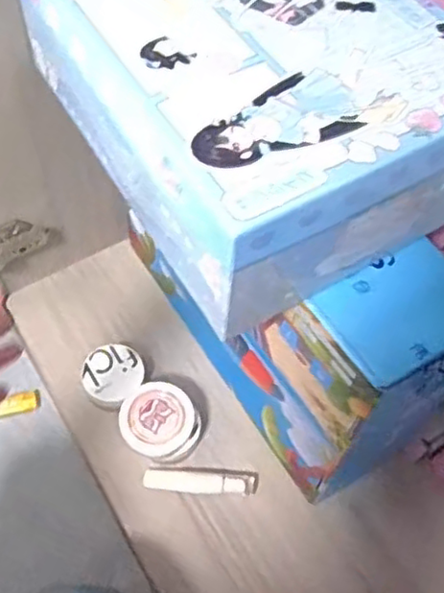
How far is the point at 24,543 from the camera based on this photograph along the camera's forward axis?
2.404ft

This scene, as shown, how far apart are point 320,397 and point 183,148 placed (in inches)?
9.10

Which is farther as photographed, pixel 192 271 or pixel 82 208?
pixel 82 208

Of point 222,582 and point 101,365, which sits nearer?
point 222,582

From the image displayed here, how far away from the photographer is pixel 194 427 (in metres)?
0.63

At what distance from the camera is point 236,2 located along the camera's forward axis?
0.39 metres

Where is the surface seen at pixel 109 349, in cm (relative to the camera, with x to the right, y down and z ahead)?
(-11.7, 5.4, 67.7)

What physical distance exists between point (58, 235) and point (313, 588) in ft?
1.41

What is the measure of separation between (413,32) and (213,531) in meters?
0.46

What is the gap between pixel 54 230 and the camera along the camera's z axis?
682mm

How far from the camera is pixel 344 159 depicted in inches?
13.06

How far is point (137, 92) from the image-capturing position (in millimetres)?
352

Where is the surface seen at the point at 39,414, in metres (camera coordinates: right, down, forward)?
(-0.217, 0.139, 0.779)

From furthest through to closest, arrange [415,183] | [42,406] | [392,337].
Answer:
[42,406]
[392,337]
[415,183]

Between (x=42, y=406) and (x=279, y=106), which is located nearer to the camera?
(x=279, y=106)

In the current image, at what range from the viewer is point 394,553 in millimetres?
605

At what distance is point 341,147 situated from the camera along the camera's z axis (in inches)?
13.18

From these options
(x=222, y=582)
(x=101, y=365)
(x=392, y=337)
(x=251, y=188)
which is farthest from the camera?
(x=101, y=365)

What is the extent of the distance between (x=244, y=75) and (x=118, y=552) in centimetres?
59.1

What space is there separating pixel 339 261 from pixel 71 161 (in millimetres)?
342

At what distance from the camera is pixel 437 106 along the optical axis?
353 mm

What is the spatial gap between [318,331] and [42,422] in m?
0.46

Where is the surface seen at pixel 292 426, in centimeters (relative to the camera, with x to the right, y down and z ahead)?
(5.9, 11.1, 57.1)
